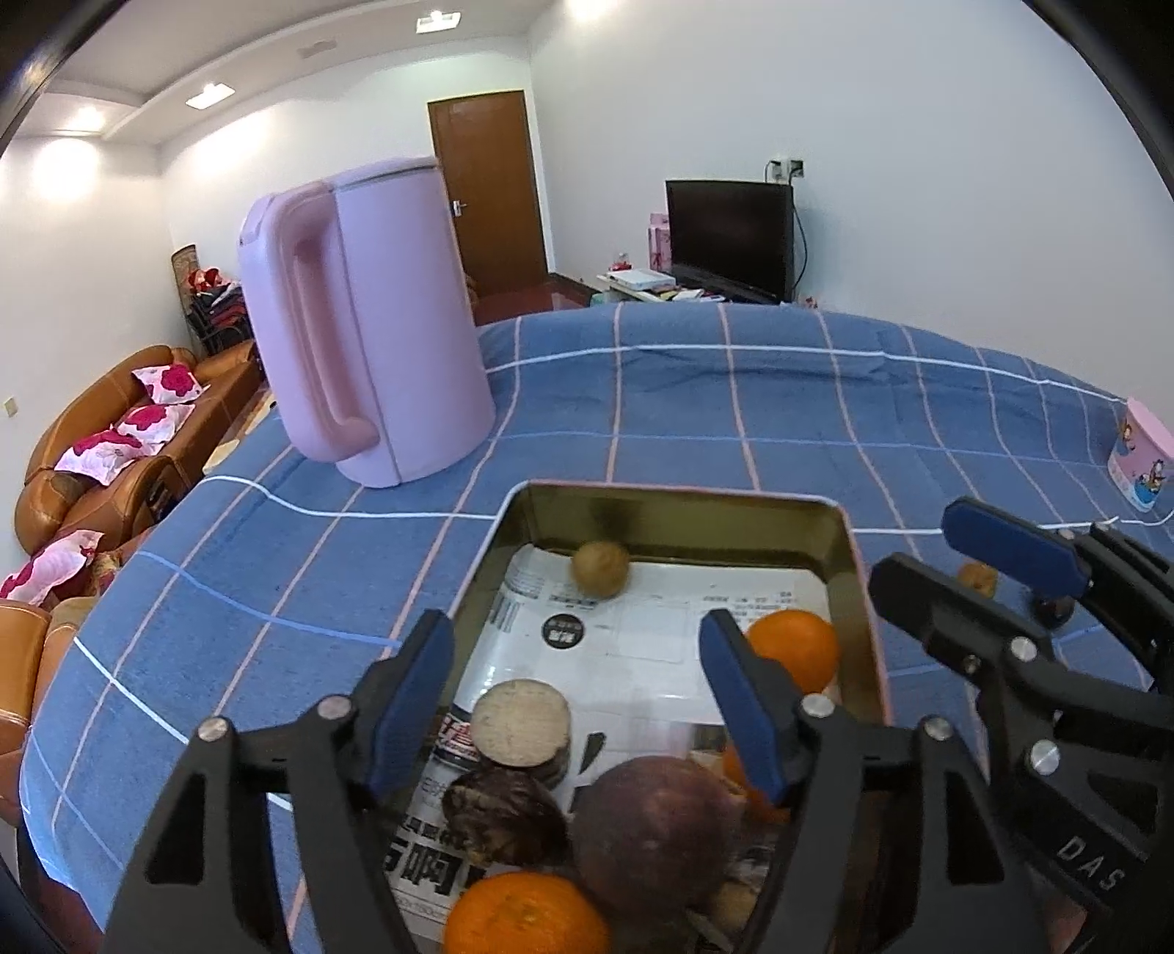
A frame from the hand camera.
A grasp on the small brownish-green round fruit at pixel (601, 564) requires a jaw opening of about 2.5 cm.
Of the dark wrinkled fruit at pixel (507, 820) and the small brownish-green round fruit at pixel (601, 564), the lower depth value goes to the dark wrinkled fruit.
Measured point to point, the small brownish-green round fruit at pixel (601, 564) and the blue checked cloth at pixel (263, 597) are 20.0 cm apart.
